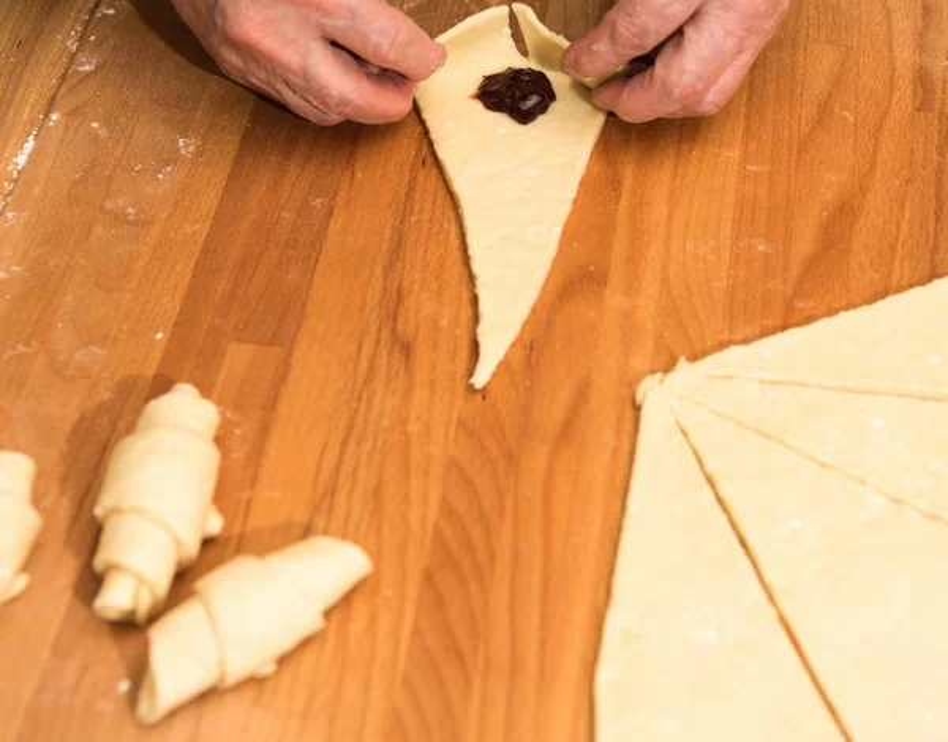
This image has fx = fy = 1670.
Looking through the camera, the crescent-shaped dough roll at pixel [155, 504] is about 664mm away.
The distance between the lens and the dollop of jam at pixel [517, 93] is 810mm.
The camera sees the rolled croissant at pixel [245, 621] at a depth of 651mm.
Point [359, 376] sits 743mm from the camera.
